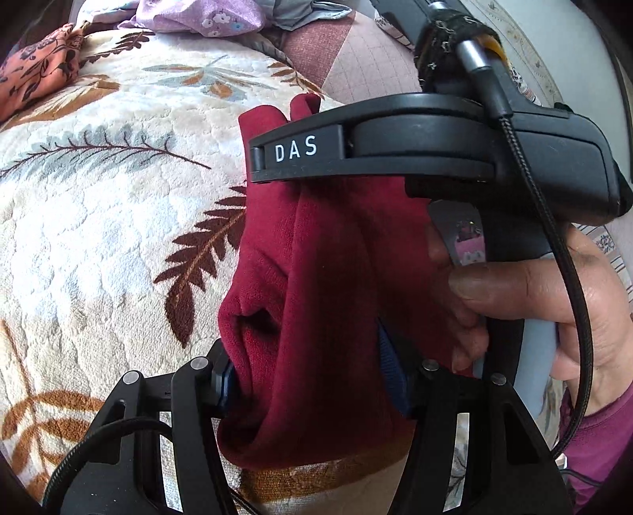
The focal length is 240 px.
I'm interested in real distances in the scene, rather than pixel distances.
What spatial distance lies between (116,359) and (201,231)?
0.281 feet

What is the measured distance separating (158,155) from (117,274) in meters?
0.095

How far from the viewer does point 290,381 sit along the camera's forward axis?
0.240 ft

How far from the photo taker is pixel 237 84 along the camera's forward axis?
241mm

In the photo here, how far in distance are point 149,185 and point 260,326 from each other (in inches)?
4.67

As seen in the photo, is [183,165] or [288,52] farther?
[288,52]

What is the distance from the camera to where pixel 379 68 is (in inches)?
13.61

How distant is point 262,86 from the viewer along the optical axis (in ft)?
0.864

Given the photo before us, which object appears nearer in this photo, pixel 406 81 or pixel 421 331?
pixel 421 331

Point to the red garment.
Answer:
(317, 301)

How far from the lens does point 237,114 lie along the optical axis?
19.7 centimetres

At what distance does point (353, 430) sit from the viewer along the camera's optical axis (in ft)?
0.267

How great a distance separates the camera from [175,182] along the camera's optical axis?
13.7 centimetres

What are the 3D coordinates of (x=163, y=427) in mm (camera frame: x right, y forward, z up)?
(-43, 48, -48)

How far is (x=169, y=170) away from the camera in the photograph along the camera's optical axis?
5.48 inches

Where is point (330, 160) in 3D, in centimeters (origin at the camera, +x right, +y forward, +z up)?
(0.5, 6.3, 2.7)

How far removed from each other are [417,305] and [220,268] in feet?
0.360

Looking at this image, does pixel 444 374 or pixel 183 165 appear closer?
pixel 444 374
